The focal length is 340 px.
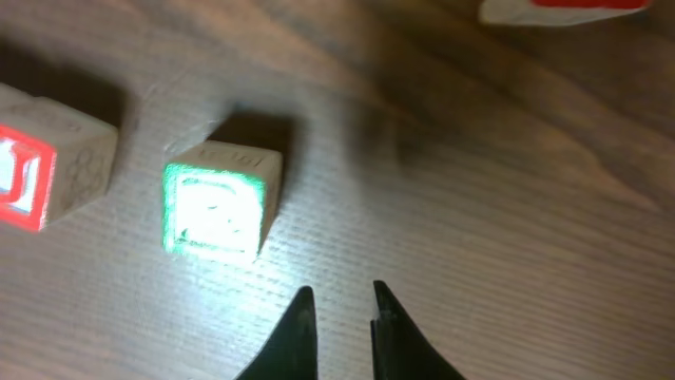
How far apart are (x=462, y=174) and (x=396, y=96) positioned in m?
0.038

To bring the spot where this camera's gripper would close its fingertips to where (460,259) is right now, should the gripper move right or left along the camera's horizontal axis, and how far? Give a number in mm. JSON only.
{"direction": "right", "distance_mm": 51}

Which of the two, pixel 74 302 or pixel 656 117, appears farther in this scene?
pixel 74 302

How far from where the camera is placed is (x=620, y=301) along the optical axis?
0.143 m

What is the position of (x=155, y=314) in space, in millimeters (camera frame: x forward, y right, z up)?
(153, -80, -56)

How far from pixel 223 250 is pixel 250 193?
0.020 meters

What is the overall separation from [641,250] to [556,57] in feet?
0.284

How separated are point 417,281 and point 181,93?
0.116 meters

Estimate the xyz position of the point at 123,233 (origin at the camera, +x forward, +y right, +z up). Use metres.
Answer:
(0.140, -0.086, -0.019)

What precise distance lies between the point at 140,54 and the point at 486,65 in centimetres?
11.8

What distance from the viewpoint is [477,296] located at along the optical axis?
144 mm

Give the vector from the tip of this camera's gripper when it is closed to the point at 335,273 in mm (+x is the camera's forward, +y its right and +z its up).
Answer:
(48, 1, -1)

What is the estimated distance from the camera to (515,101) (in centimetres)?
11.8

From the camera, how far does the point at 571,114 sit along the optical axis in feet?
0.390

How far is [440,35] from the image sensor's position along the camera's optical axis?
0.112 metres

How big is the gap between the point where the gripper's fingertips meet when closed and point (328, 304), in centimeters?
5.5

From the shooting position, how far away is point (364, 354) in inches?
6.14

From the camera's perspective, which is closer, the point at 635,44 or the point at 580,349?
the point at 635,44

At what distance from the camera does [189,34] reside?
114 mm

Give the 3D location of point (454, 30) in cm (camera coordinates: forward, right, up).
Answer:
(11.1, 3.9, 5.2)

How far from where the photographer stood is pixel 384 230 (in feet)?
0.445

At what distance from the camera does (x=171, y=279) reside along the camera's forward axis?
0.146 meters

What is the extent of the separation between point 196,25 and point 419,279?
126 millimetres

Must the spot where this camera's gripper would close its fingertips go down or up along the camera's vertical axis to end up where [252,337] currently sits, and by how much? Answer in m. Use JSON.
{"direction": "down", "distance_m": 0.033}

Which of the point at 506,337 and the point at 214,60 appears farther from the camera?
the point at 506,337
